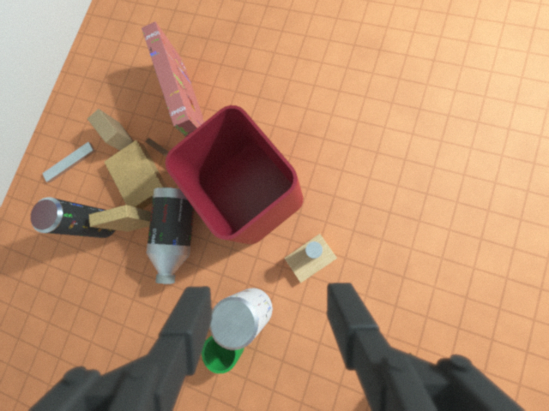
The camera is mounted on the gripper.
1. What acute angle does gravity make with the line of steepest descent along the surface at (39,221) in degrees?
90
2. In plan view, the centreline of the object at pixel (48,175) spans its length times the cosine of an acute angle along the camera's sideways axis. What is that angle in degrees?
33
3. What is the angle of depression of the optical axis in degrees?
77
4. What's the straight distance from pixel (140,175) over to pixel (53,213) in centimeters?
15.0
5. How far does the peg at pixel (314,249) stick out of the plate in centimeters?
5.9
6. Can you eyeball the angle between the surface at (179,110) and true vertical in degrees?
89
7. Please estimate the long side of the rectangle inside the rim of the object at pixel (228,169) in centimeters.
14.6
